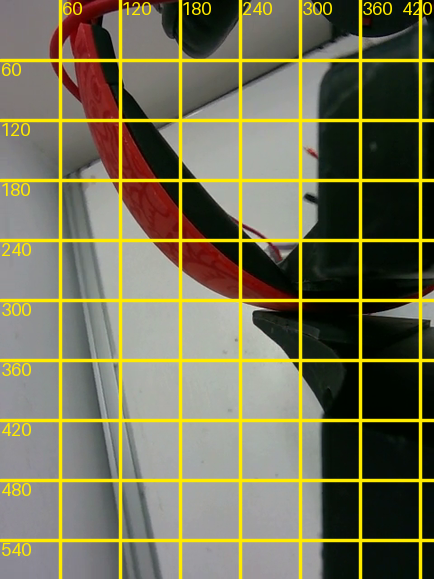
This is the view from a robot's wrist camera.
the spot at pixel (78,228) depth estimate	0.778 m
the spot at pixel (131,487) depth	0.541 m
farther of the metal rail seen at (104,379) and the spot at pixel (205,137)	the spot at pixel (205,137)
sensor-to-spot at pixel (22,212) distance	0.662 m
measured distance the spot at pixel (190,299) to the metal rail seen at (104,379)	0.208 m
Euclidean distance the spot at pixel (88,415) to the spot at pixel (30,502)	0.172 m
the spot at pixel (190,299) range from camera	0.618 m
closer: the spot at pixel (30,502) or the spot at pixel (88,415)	the spot at pixel (30,502)
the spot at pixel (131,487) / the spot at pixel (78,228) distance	0.530 m
